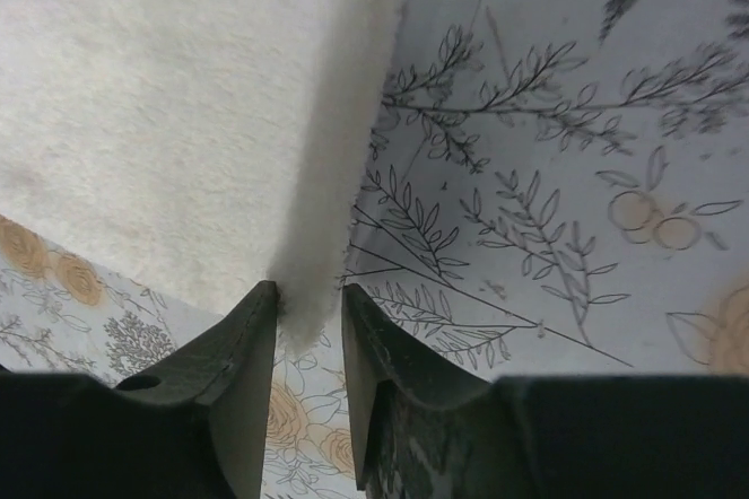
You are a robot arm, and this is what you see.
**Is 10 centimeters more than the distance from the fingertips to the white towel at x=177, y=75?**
Yes.

